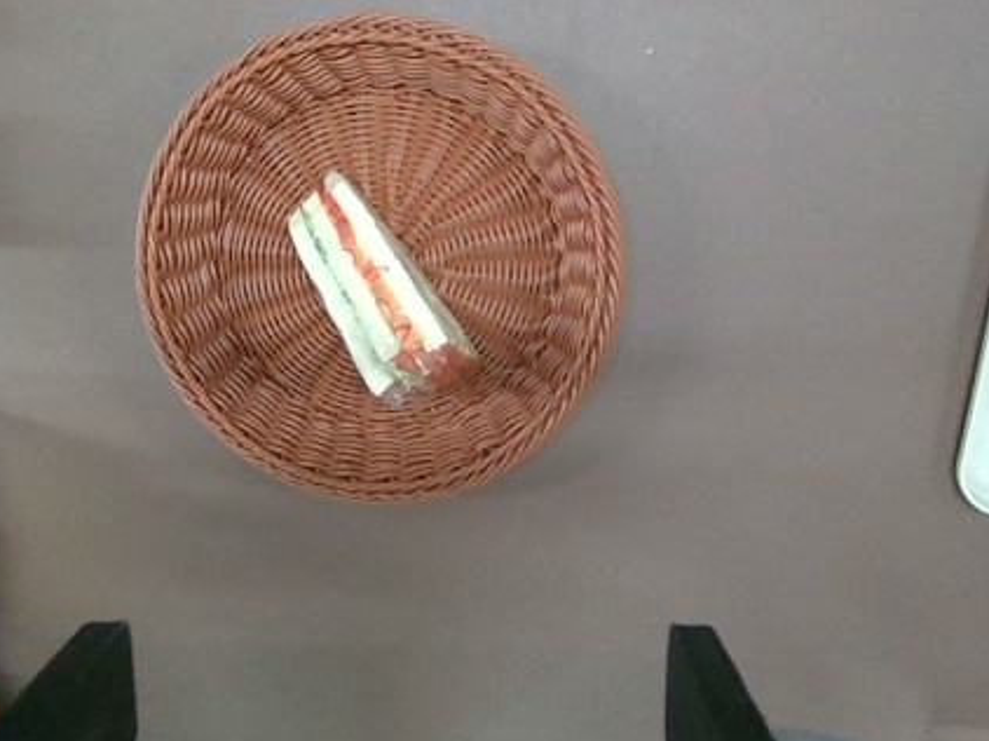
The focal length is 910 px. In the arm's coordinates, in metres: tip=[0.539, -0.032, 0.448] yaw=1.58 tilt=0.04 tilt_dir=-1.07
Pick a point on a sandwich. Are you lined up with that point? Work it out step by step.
Sandwich: pixel (378, 291)
Where the gripper would land: (474, 305)
Offset right in the picture ≈ -0.051 m
Offset up in the picture ≈ 0.019 m
Picture right, in the arm's axes = (cos(yaw), sin(yaw)) = (cos(1.58), sin(1.58)) = (-0.009, 1.000)
Picture up, in the arm's axes = (-sin(yaw), cos(yaw)) = (-1.000, -0.009)
Move = offset right * picture right + offset up * picture up = -0.051 * (-0.009, 1.000) + 0.019 * (-1.000, -0.009) = (-0.019, -0.051) m
New position = tip + move = (0.539, -0.032) + (-0.019, -0.051) = (0.520, -0.083) m
Distance to move = sqrt((-0.019)^2 + (-0.051)^2) = 0.054 m
Lined up (within 0.02 m)? 0.054 >= 0.02, so no
